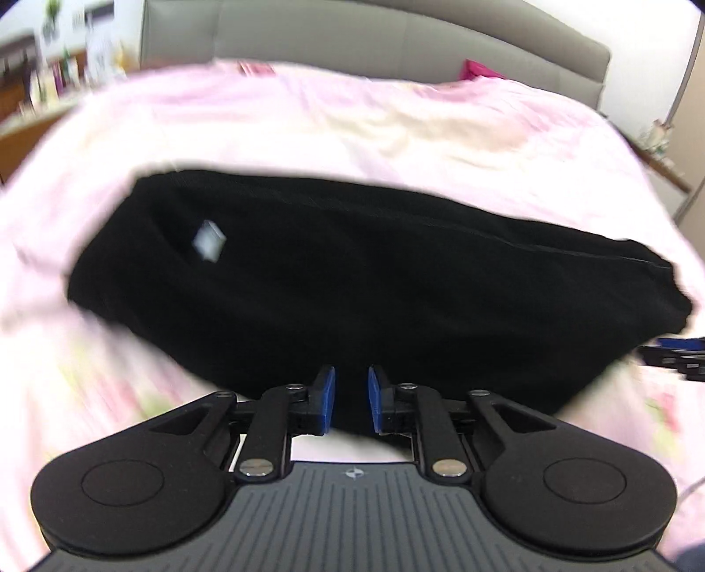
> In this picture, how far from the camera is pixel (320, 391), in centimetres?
Roughly 10.8 cm
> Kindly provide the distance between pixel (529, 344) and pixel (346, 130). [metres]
Roughly 0.434 m
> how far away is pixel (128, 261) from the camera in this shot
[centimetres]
Roughly 19.1 cm
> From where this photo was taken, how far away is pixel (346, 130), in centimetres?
Roughly 50.2 cm
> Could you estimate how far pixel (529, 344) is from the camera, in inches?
Roughly 10.7 in
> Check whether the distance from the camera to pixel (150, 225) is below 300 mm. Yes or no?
Yes
